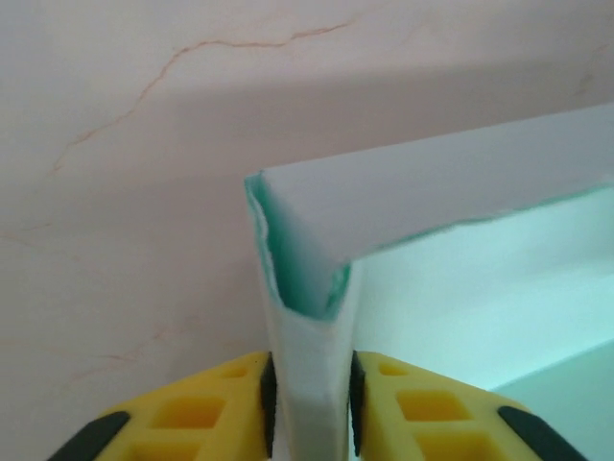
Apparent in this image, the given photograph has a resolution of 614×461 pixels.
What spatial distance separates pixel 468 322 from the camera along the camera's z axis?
14.0cm

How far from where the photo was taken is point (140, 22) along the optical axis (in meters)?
0.141

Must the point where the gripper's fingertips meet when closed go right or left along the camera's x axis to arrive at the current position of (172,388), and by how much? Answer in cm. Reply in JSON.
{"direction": "left", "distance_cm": 2.8}

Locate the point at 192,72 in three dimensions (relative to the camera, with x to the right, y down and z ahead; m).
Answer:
(-0.043, -0.059, 0.141)

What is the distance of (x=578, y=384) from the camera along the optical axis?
0.472 ft

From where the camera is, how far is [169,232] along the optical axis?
0.418 feet

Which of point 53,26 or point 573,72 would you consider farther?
point 573,72

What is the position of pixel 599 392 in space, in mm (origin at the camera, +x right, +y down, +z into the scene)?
(110, 61, 141)

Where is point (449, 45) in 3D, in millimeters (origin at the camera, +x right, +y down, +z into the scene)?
(64, -83, 169)

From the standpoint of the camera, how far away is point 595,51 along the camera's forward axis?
0.614ft

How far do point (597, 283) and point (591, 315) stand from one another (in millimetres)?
14

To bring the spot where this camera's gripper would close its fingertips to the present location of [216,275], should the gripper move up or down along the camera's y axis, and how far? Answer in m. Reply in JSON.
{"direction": "up", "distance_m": 0.020}

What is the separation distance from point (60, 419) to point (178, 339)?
3.9 centimetres

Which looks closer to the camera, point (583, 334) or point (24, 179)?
point (24, 179)

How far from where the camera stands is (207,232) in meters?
0.130

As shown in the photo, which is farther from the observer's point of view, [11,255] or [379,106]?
[379,106]

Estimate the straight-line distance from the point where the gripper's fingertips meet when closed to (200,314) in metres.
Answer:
0.048

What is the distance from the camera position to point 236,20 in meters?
0.149

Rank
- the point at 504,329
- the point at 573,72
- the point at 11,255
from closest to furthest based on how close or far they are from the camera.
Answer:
the point at 11,255
the point at 504,329
the point at 573,72

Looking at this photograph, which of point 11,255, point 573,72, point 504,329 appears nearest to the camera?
point 11,255

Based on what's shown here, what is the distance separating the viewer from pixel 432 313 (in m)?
0.138

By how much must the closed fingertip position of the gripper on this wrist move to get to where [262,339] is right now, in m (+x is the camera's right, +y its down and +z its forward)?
(-0.017, 0.002, 0.033)

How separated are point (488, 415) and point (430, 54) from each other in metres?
0.152

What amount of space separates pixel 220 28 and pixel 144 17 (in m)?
0.028

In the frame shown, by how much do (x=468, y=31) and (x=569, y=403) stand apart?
6.38 inches

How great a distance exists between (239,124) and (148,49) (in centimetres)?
4.4

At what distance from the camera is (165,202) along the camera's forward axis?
12.9 centimetres
